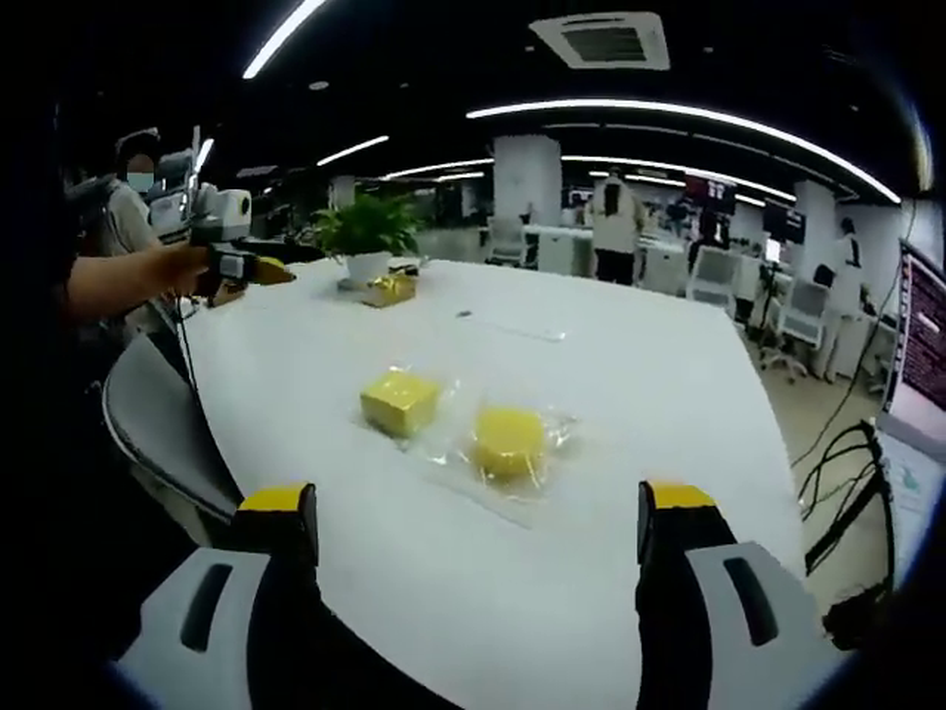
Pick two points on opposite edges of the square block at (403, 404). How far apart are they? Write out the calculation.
True size ≈ 9.8 cm
Endpoints: (364, 389), (434, 417)
Size in the image = √((434 − 364)² + (417 − 389)²) = 75 px
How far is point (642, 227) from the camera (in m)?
2.372
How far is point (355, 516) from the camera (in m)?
0.257
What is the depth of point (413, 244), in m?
1.015
